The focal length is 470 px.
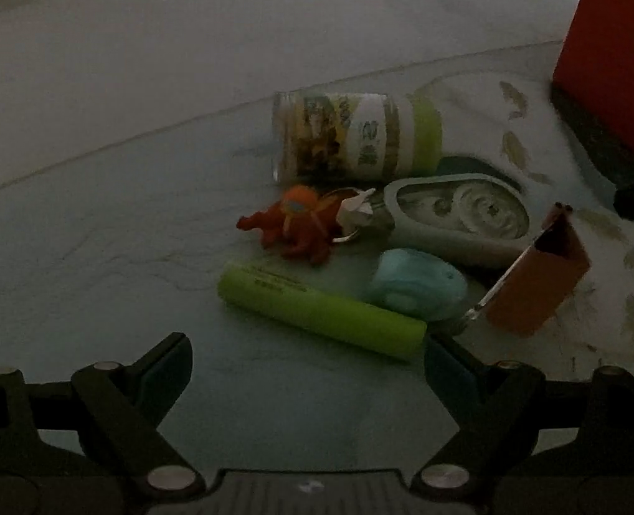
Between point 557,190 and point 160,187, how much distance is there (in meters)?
0.219

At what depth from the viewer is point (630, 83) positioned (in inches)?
10.33

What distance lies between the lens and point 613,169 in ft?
0.862

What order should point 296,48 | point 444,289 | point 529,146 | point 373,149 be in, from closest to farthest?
point 444,289, point 373,149, point 529,146, point 296,48

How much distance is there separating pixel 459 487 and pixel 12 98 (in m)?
0.344

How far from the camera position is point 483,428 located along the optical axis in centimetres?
8.0

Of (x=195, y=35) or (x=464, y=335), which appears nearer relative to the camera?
(x=464, y=335)

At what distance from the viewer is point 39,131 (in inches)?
9.56

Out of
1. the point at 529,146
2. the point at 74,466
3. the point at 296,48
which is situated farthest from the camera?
the point at 296,48

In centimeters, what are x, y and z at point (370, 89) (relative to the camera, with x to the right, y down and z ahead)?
(3.5, -10.7, 28.5)

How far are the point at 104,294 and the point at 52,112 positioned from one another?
0.154m

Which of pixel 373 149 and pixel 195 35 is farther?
pixel 195 35

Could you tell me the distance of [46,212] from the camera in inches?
8.08

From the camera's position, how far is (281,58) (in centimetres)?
30.3

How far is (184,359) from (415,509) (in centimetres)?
10.5

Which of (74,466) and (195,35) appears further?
(195,35)

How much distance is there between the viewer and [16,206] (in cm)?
20.6

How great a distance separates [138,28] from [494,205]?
0.996 ft

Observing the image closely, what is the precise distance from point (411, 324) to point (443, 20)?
32.5 centimetres

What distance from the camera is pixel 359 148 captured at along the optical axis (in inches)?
7.91

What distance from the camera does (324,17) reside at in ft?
1.144

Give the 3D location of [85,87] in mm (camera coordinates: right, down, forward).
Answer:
(-157, -113, 271)

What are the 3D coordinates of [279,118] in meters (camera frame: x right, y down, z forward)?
(-0.017, -0.063, 0.204)
